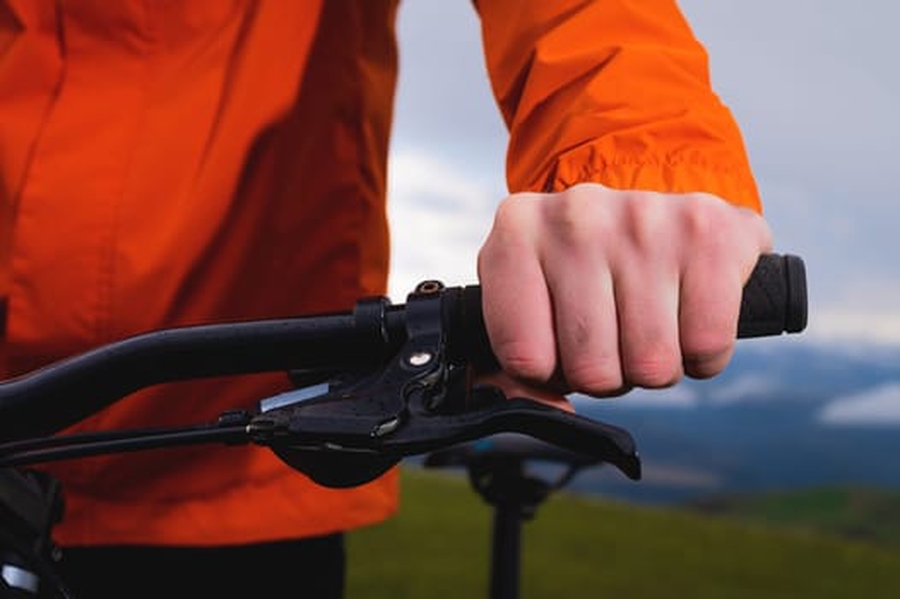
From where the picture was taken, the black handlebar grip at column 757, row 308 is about 597 millimetres away.
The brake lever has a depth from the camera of 585 millimetres.
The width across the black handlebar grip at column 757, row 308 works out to 29 millimetres.
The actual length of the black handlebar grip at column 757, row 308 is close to 129 millimetres.
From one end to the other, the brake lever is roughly 134 millimetres.
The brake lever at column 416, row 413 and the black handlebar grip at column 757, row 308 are 128 millimetres apart.
